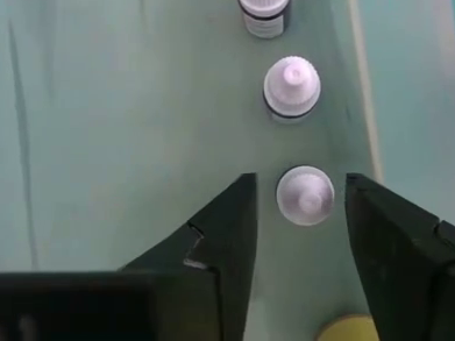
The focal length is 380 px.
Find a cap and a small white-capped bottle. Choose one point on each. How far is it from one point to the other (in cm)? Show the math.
Cap: at (304, 185), depth ≈ 10.5 cm
Small white-capped bottle: at (291, 78), depth ≈ 10.7 cm
Offset across the image ≈ 3.0 cm
Depth offset = 10.7 - 10.5 = 0.2 cm
Straight-line distance = sqrt(offset across the image^2 + depth offset^2) = sqrt(3.0^2 + 0.2^2) = 3.0 cm
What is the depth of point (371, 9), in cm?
15.2
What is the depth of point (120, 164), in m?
0.150
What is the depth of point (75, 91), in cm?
15.2
